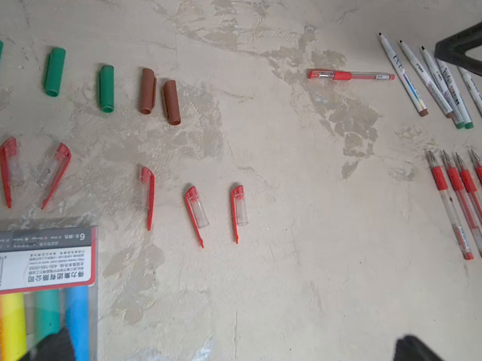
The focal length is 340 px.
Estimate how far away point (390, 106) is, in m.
0.456
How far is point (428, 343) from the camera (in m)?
0.348
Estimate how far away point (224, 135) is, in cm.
34.2
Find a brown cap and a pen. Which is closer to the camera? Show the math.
Brown cap: pixel (149, 83), depth ~ 32.2 cm
Pen: pixel (393, 56), depth ~ 49.0 cm
Depths: 32.2 < 49.0
Answer: brown cap
